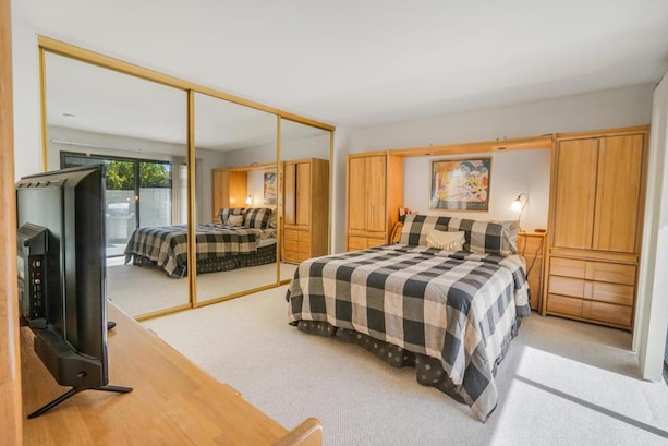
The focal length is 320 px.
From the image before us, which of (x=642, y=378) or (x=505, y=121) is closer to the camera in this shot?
(x=642, y=378)

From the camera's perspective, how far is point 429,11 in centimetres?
197

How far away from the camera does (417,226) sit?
3935 millimetres

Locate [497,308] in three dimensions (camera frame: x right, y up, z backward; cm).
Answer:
(121, -63, -236)

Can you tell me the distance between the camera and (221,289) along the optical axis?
3.95m

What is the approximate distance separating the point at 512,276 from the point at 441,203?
168 cm

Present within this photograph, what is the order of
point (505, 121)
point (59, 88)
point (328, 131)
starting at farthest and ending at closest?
point (328, 131), point (505, 121), point (59, 88)

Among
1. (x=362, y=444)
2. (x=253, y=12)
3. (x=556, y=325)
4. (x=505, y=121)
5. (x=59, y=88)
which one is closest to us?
(x=362, y=444)

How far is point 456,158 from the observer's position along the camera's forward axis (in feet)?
13.8

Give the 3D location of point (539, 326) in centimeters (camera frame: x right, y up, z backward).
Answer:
(203, -102, -313)

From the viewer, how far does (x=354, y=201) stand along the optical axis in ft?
15.7

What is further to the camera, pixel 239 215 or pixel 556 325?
pixel 239 215

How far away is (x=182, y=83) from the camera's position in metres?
3.20

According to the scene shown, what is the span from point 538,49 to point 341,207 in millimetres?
3430

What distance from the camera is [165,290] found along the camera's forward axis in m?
3.64

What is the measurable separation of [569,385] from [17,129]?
4229mm

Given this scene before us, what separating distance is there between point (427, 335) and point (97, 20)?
3073mm

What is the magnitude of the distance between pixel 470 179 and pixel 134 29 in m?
3.76

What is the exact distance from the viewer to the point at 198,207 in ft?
11.7

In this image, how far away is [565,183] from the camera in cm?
320

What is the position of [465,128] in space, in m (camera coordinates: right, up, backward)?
(1.72, 1.24, -4.13)

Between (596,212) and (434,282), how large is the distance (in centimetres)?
210

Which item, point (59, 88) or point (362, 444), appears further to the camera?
point (59, 88)
